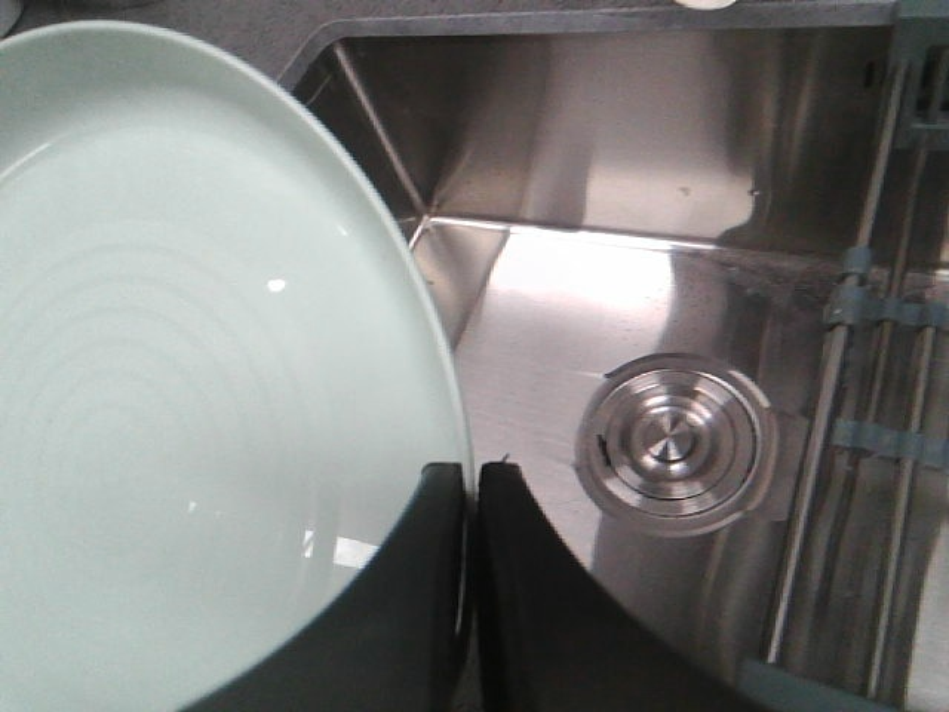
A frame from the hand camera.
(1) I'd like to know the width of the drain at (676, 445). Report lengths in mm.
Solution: 129 millimetres
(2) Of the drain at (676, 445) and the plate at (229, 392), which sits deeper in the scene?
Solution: The drain
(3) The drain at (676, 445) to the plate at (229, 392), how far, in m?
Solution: 0.399 metres
